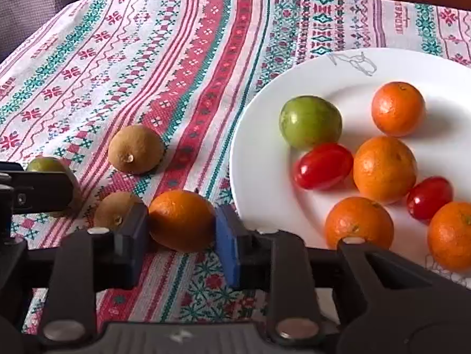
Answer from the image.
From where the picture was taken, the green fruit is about 191 millimeters away.
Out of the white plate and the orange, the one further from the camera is the white plate.
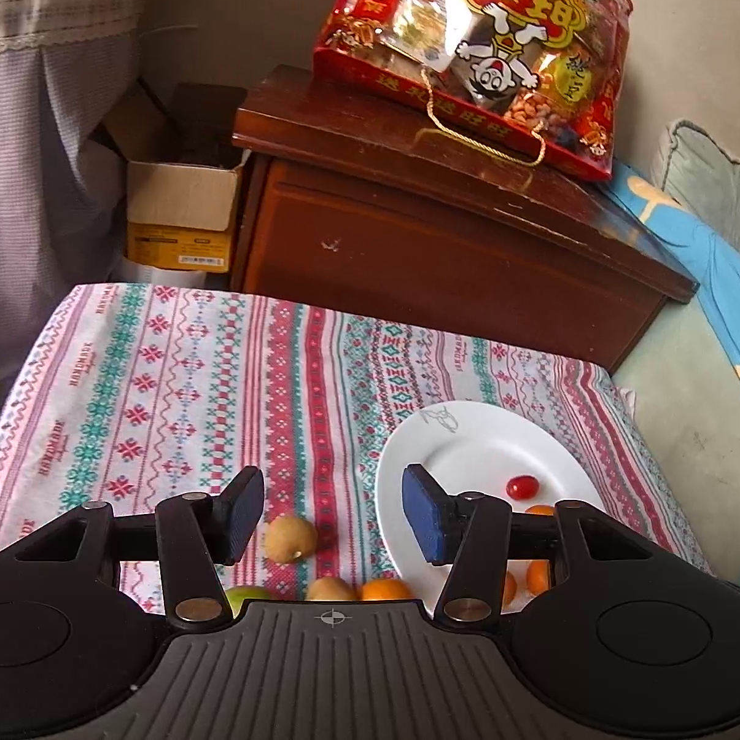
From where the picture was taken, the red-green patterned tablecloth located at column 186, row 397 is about 311 millimeters away.
